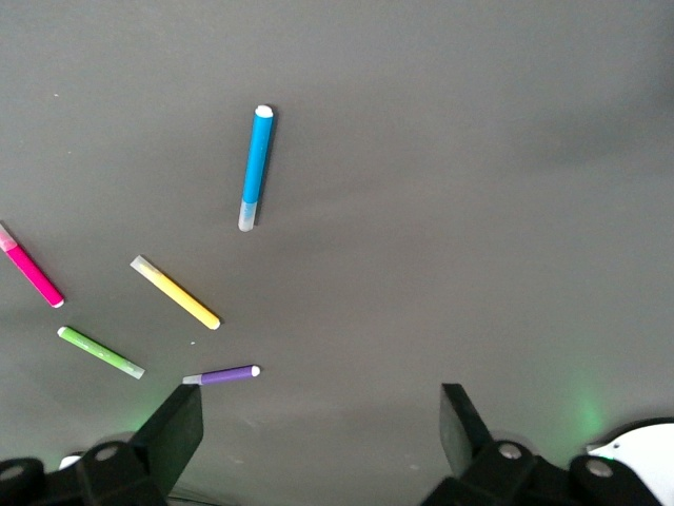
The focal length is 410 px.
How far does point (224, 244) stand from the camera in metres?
0.456

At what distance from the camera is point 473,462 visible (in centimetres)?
10.5

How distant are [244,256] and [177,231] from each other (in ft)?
0.260

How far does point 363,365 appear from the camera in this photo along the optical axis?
1.809 feet

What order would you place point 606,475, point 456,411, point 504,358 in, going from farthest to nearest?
1. point 504,358
2. point 456,411
3. point 606,475

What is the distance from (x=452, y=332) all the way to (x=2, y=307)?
0.623 meters

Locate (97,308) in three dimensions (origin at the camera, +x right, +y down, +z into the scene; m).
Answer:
(-0.331, 0.073, 0.552)

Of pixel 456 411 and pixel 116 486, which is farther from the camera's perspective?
pixel 456 411

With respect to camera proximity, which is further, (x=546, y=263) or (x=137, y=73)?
(x=546, y=263)

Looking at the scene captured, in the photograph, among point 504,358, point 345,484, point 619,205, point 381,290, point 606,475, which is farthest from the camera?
point 345,484

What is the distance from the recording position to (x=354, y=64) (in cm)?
32.7

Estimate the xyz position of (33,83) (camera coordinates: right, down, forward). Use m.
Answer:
(-0.281, -0.156, 0.370)

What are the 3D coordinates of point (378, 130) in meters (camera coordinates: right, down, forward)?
(0.034, -0.109, 0.356)

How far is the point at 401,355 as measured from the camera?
53.0 centimetres

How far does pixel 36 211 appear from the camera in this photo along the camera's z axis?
461 millimetres

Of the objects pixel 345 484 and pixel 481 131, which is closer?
pixel 481 131

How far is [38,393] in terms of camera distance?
28.10 inches

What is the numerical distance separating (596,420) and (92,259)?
0.702 meters

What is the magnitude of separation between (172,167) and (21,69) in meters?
0.148

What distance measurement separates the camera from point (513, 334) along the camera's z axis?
1.585ft

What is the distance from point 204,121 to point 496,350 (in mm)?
419

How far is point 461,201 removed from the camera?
38.8 cm

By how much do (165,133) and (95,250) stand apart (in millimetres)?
199
